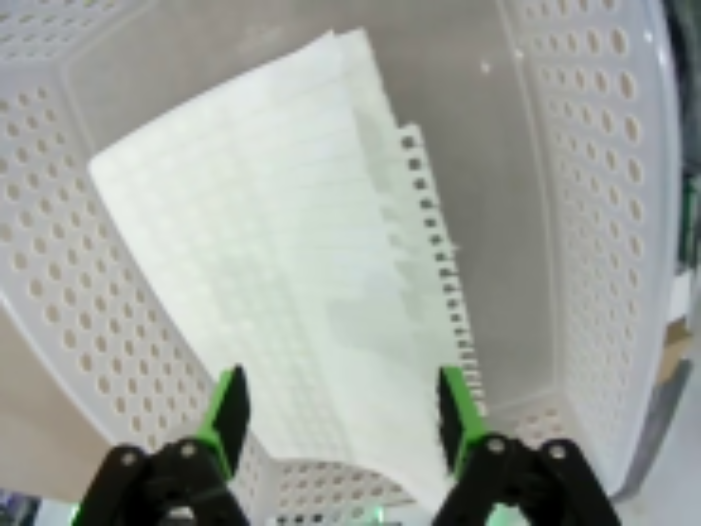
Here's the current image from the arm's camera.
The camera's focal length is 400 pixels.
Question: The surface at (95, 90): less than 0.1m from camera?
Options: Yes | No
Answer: No

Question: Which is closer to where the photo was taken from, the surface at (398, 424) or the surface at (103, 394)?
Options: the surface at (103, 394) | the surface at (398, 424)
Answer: the surface at (103, 394)

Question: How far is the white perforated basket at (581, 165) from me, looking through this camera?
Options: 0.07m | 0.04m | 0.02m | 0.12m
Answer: 0.12m

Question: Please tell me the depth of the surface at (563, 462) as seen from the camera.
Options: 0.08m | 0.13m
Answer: 0.08m

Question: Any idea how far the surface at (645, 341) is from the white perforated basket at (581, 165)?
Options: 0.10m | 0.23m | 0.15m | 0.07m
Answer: 0.07m

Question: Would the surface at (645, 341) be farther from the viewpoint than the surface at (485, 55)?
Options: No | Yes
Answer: No

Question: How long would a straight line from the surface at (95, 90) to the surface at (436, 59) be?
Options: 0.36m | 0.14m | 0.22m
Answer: 0.14m

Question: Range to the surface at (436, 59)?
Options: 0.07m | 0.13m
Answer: 0.13m

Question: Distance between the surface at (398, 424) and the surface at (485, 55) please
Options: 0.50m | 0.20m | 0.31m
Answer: 0.20m

